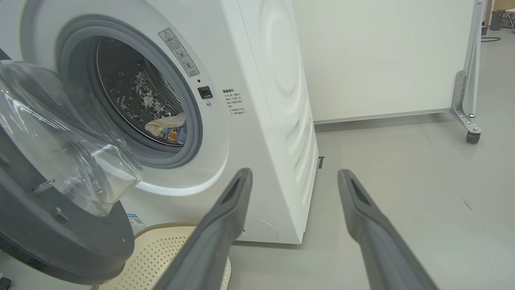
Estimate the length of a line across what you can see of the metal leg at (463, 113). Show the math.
Real span: about 23.9 cm
Endpoints: (455, 81), (471, 143)
Span in the image = sqrt((471 - 455)^2 + (143 - 81)^2) = 64 px
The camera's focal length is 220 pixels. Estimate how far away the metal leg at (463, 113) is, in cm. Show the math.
Depth = focal length * real span / span in the image = 220 * 23.9 / 64 = 82.2 cm
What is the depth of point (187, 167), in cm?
50.1
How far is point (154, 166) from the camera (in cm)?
52.0
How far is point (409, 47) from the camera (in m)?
0.774
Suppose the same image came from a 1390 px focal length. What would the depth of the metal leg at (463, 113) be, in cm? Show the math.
Depth = focal length * real span / span in the image = 1390 * 23.9 / 64 = 519.1 cm
